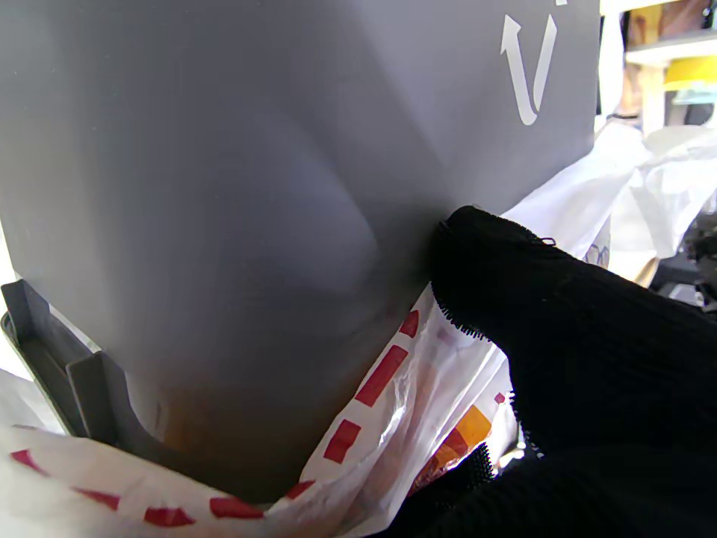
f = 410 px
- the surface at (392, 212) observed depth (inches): 3.7
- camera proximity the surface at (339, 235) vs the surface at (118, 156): surface at (118, 156)
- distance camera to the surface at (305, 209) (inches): 3.1
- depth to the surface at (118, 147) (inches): 2.5
